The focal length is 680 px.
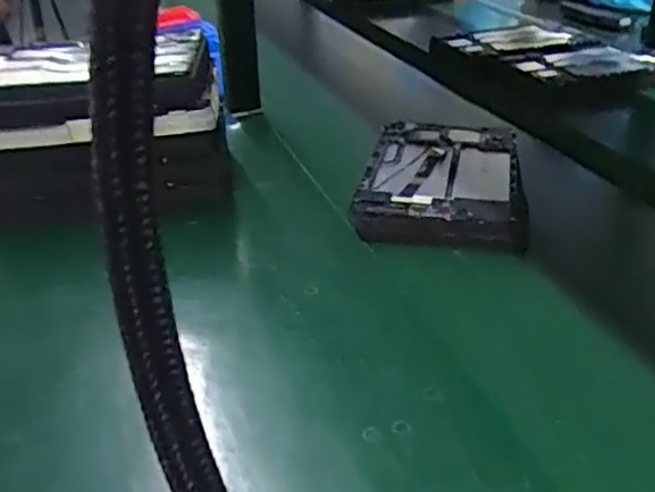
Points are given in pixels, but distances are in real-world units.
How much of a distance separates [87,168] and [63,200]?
47mm

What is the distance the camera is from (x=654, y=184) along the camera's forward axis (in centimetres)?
79.5

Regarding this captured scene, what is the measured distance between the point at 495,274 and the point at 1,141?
0.454 meters

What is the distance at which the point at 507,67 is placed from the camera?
0.980 m

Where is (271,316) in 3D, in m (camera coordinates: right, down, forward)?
(-0.043, 0.054, 0.522)

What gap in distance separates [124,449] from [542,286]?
0.352 metres

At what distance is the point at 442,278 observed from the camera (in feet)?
1.981

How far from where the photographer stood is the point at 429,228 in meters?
0.634

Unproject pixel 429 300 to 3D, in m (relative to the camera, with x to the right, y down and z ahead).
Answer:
(0.086, 0.046, 0.576)

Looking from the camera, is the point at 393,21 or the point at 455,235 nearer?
the point at 455,235

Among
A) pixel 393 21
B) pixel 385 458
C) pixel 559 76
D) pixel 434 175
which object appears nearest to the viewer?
pixel 385 458

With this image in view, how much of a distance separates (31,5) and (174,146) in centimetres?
45.0

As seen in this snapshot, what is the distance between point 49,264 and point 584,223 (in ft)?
2.635

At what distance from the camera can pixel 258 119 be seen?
2.869ft

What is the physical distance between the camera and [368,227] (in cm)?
64.0

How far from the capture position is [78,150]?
62.1 centimetres

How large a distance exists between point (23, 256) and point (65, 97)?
0.552 feet

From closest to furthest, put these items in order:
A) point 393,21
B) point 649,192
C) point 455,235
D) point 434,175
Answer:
1. point 455,235
2. point 434,175
3. point 649,192
4. point 393,21

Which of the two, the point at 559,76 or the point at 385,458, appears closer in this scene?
the point at 385,458

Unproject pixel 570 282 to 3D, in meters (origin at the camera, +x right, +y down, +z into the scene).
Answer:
(0.405, 0.061, 1.144)

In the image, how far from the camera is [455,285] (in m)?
0.598

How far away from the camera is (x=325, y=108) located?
40.65 inches

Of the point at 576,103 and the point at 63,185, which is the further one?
the point at 576,103
